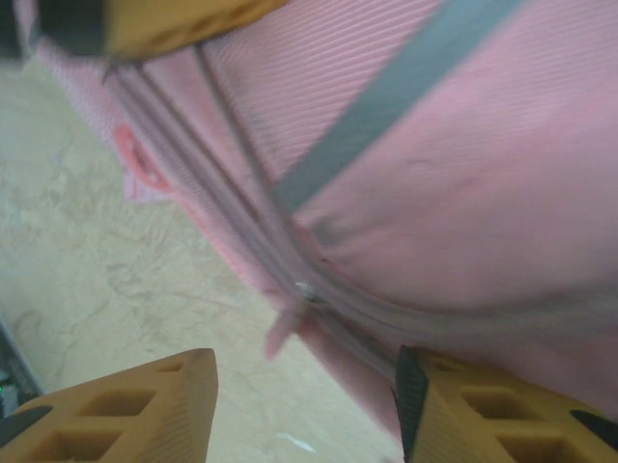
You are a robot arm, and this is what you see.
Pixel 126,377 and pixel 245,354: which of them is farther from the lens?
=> pixel 245,354
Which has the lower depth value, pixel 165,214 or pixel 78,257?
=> pixel 165,214
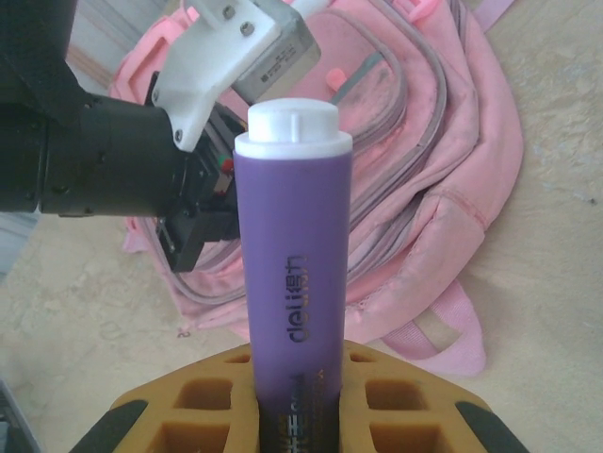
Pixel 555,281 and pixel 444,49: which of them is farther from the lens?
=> pixel 444,49
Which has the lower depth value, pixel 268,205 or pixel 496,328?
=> pixel 268,205
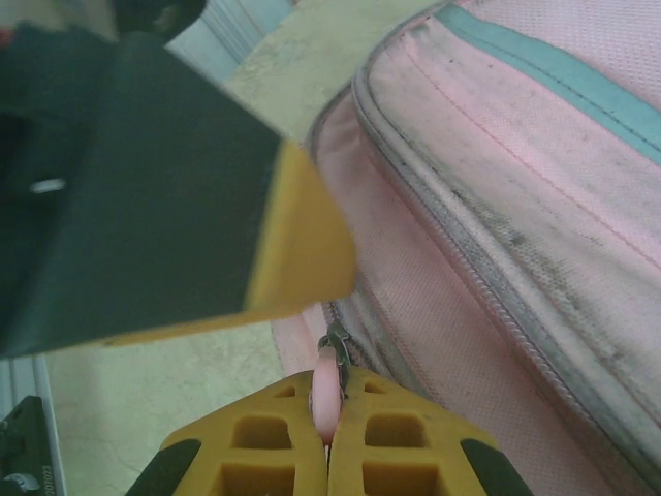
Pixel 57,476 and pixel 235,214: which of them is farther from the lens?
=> pixel 57,476
